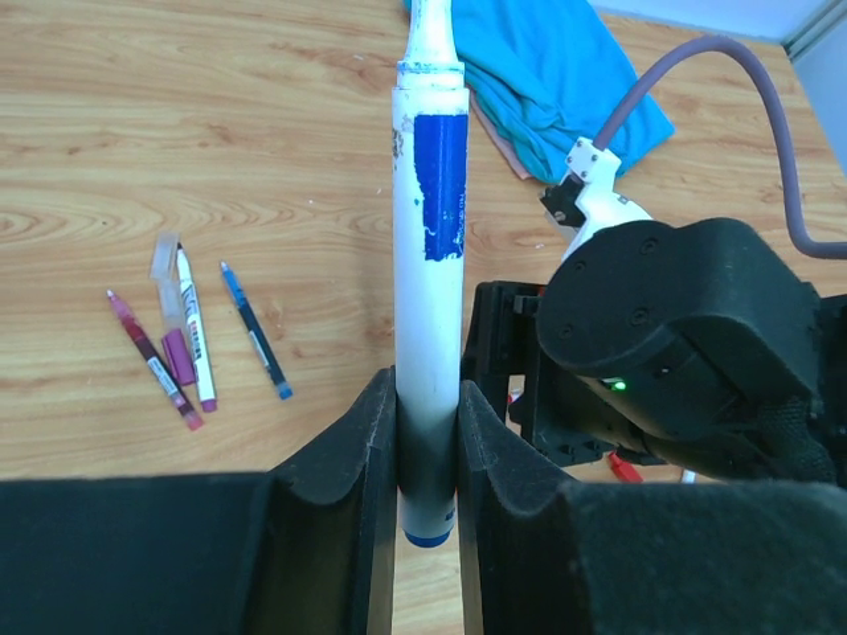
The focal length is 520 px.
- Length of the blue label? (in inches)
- Maybe 1.1 in.
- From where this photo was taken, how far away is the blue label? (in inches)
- Its depth is about 3.8 in.
